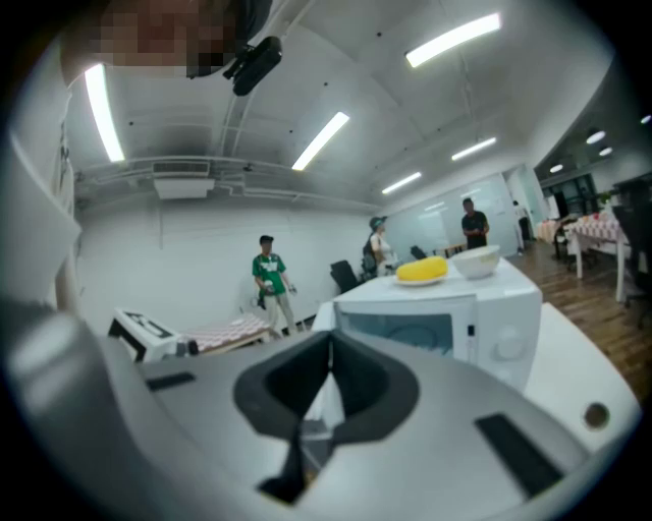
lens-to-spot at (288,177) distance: 3.46 metres
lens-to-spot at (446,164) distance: 3.68 metres
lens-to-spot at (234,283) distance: 2.58 metres
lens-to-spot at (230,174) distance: 2.31 metres
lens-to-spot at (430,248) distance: 4.56 metres
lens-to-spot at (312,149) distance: 2.01 metres
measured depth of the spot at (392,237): 5.56 metres
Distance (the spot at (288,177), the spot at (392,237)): 4.16 metres
